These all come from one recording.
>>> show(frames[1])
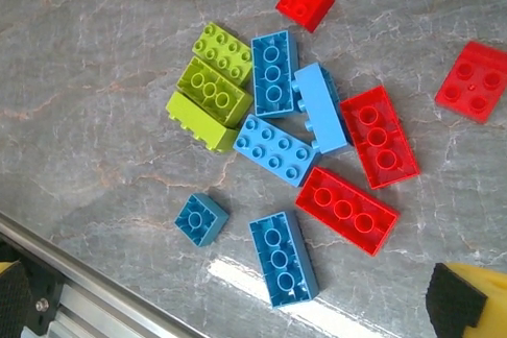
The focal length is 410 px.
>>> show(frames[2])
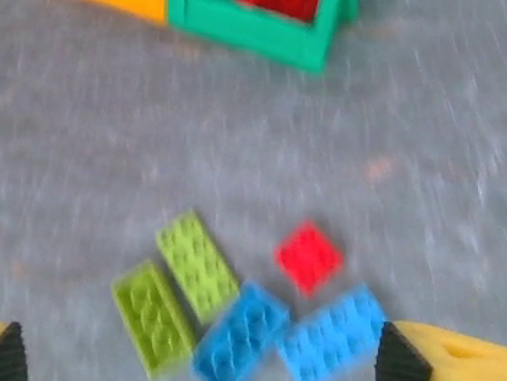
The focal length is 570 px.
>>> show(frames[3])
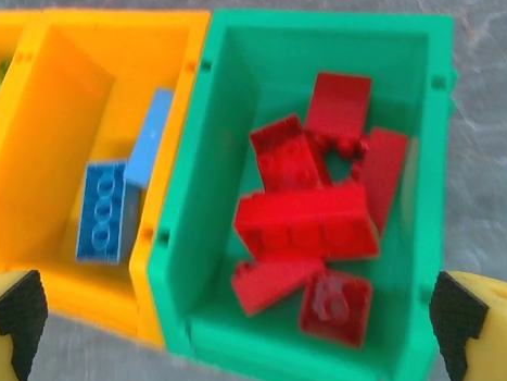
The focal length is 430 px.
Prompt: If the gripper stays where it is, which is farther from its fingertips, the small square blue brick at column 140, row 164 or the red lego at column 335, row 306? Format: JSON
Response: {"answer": "small square blue brick"}

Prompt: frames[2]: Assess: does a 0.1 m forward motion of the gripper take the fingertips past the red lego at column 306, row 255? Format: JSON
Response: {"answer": false}

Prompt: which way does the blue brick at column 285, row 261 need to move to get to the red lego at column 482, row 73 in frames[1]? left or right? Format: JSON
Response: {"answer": "right"}

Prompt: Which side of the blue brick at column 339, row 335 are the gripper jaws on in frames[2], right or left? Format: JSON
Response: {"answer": "left"}

